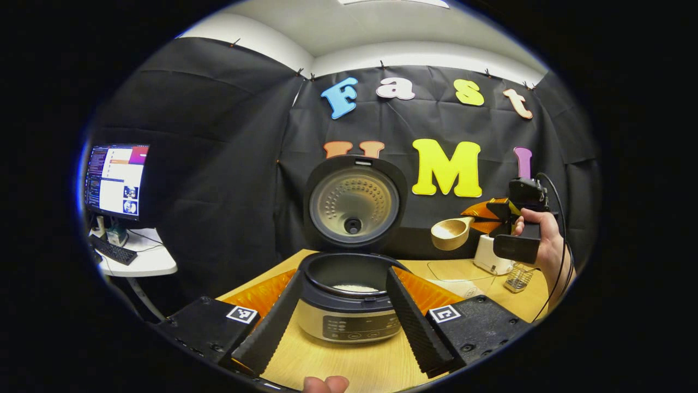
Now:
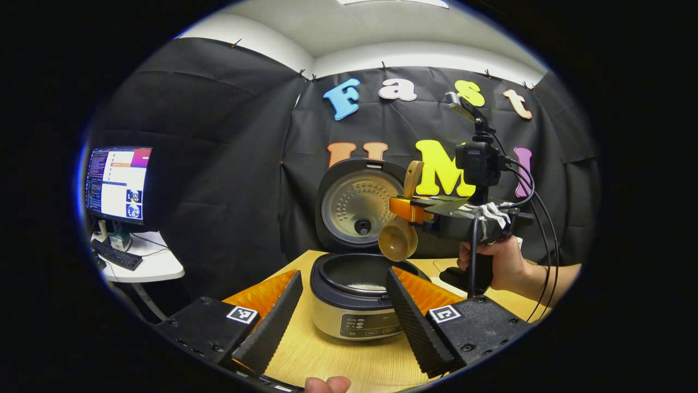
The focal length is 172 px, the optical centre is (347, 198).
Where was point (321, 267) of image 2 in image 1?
[306, 267]
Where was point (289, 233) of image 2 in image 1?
[285, 232]
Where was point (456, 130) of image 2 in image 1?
[454, 129]
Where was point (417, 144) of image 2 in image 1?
[415, 143]
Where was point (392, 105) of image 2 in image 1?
[390, 104]
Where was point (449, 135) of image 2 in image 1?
[446, 134]
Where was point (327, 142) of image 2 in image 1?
[323, 141]
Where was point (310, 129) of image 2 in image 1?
[306, 127]
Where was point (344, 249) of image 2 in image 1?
[334, 248]
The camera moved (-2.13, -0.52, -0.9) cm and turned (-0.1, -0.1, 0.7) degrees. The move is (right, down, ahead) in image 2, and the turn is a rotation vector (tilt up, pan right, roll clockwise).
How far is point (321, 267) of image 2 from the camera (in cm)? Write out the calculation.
In image 1: (306, 267)
Lens distortion: too large to triangulate
Depth ~ 27.7 cm
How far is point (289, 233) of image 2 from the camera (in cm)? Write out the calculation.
In image 1: (285, 232)
Lens distortion: too large to triangulate
Depth ~ 87.4 cm
